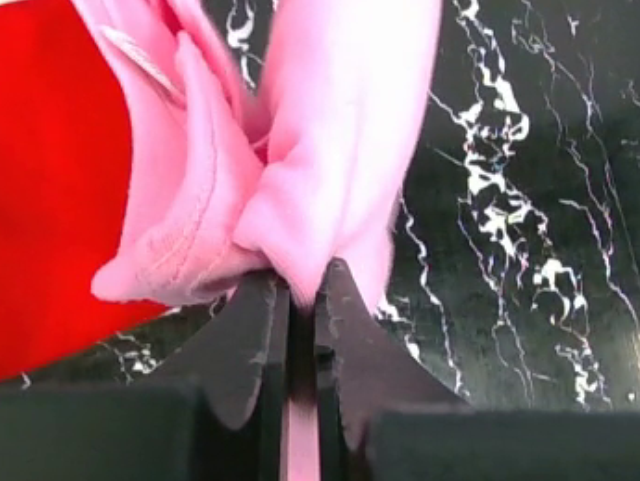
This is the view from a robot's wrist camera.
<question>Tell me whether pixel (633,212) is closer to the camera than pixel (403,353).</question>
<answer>No.</answer>
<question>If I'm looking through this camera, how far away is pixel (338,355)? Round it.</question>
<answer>0.09 meters.</answer>
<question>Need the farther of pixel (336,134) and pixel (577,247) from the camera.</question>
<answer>Pixel (577,247).</answer>
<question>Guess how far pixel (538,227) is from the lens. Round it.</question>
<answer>0.53 meters.</answer>
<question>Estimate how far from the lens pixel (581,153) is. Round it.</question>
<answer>0.54 meters.</answer>
